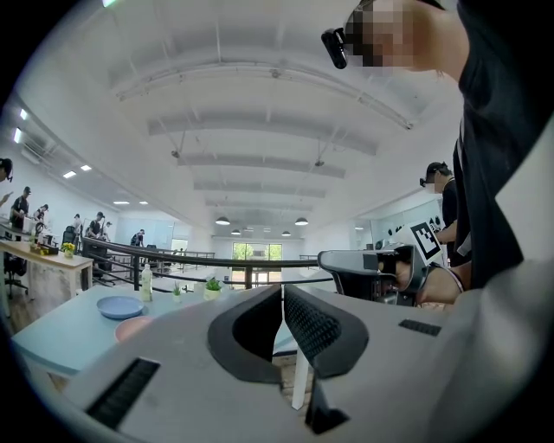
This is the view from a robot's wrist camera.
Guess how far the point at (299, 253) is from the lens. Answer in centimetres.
694.5
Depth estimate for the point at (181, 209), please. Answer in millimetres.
4036
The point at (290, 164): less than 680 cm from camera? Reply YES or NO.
YES
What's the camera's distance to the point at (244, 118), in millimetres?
2252
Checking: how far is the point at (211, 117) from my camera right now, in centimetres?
208.3
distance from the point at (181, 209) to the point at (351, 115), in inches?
221.3
